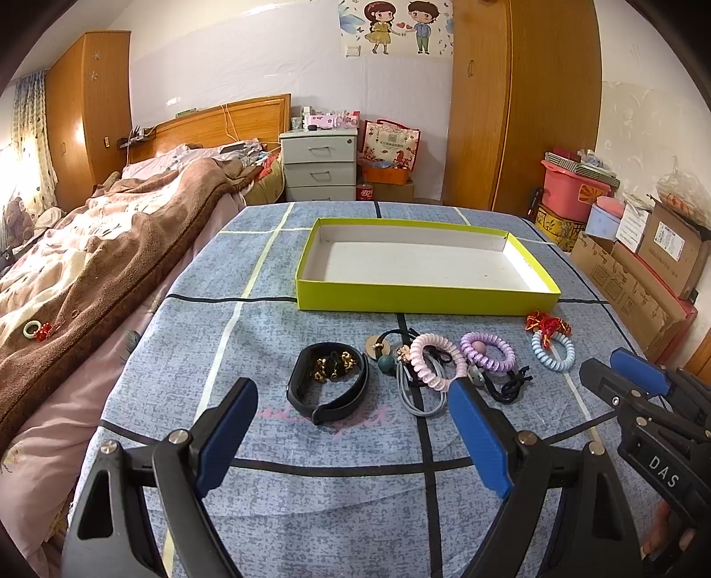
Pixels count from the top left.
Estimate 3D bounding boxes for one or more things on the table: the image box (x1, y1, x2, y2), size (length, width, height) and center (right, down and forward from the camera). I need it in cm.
purple spiral hair tie: [460, 333, 516, 373], [5.0, 4.4, 1.5], [11.0, 5.1, 20.0] cm

